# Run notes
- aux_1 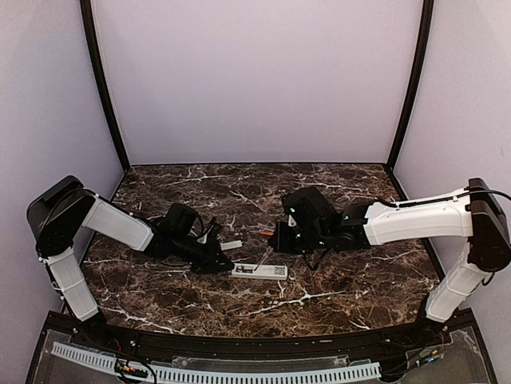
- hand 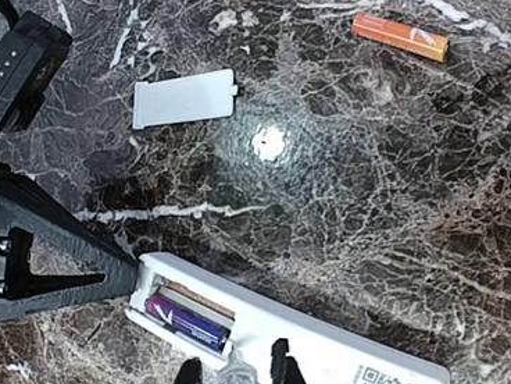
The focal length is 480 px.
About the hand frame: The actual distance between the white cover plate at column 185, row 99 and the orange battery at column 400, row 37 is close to 11cm.
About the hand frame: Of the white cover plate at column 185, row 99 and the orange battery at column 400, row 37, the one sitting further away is the white cover plate.
